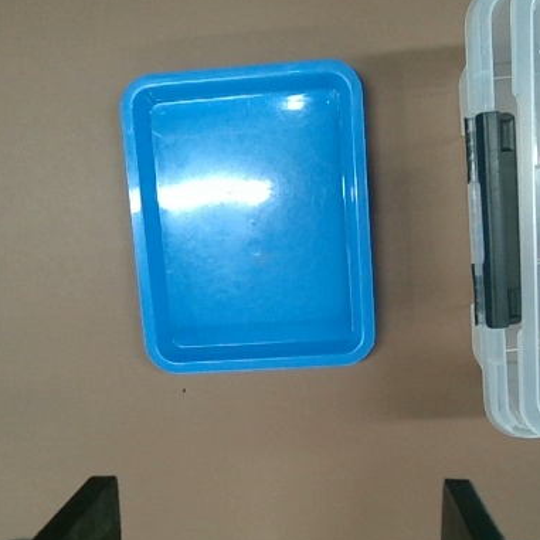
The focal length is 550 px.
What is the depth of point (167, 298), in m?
0.65
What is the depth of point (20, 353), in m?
0.67
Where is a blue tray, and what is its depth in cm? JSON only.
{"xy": [245, 156], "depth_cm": 62.4}
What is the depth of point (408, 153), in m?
0.62
